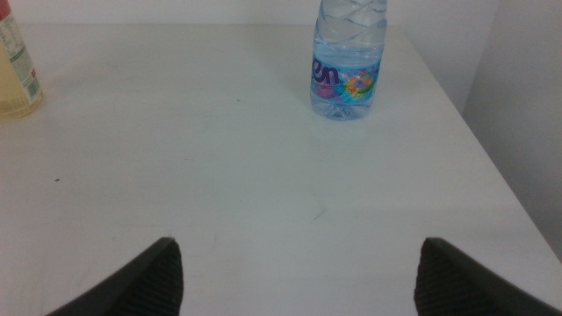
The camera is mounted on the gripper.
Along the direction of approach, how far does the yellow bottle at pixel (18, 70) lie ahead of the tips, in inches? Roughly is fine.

11 in

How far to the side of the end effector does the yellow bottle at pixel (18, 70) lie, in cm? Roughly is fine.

26 cm left

